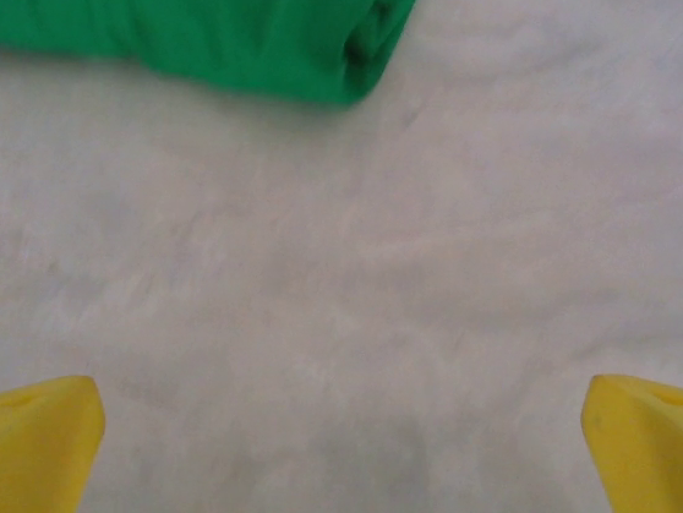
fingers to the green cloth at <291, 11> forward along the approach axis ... 10cm
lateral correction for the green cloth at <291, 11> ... left
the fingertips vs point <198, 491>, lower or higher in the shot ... higher
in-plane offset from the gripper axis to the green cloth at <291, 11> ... left: 2cm / up: 7cm
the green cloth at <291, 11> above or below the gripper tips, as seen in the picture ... above
